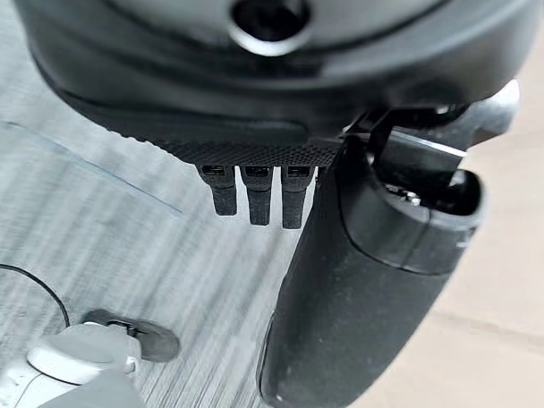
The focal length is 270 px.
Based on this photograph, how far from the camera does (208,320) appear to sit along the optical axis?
622 millimetres

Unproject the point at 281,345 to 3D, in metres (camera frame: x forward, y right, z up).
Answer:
(0.071, 0.003, -0.038)

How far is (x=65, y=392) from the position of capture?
0.812 ft

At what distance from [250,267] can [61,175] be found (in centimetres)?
42.5

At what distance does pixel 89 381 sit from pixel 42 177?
413mm

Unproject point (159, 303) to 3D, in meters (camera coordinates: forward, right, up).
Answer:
(0.582, -0.240, -0.214)

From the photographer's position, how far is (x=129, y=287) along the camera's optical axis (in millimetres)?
560

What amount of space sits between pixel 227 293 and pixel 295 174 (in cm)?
56.7

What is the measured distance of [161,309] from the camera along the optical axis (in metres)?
0.583

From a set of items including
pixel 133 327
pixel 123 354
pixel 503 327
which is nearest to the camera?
pixel 123 354

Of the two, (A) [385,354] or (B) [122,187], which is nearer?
(A) [385,354]

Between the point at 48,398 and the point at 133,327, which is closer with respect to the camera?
the point at 48,398

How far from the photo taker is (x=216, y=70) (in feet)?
0.155

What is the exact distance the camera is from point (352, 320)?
0.059 metres

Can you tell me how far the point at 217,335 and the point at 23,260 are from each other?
0.401 m

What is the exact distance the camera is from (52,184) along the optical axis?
0.522m

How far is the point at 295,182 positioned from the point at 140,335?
1.815 ft

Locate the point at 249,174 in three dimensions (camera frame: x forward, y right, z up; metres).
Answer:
(0.144, -0.012, 0.015)

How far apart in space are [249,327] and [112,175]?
1.510 feet

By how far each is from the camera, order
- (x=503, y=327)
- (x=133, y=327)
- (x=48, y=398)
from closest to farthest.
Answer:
(x=48, y=398) < (x=503, y=327) < (x=133, y=327)

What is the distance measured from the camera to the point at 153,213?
59.0cm

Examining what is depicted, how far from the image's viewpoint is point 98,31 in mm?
44

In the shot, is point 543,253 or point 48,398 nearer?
point 48,398
